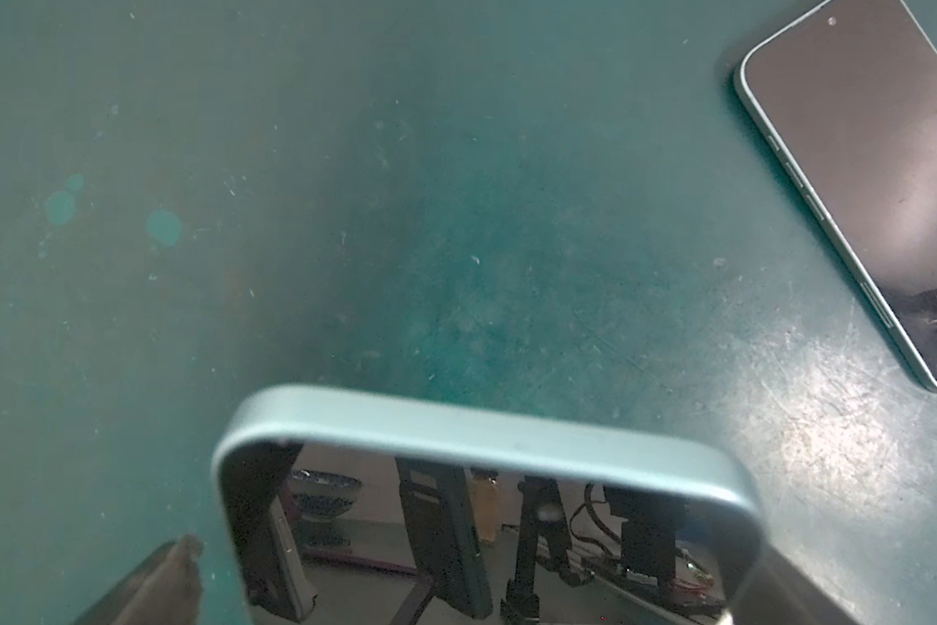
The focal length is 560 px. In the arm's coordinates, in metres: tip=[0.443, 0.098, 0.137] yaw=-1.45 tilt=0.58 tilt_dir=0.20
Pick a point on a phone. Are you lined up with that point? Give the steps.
Phone: at (485, 452)
Spot straight below the gripper: (477, 434)
Offset right in the image ≈ 0.005 m
Offset up in the image ≈ 0.026 m, after correcting for the viewing angle (in raw pixels, the point is below the landing spot)
Image right, in the arm's axes = (cos(yaw), sin(yaw)) = (cos(-1.45), sin(-1.45)) = (0.121, -0.993)
Image up, in the arm's axes = (-sin(yaw), cos(yaw)) = (0.993, 0.121)
Move = offset right * image right + offset up * image up = 0.005 * (0.121, -0.993) + 0.026 * (0.993, 0.121) = (0.026, -0.002) m
New position = tip + move = (0.443, 0.098) + (0.026, -0.002) = (0.469, 0.096) m
Distance to move = sqrt(0.026^2 + (-0.002)^2) = 0.026 m
Lined up (within 0.02 m)? 0.026 >= 0.02, so no
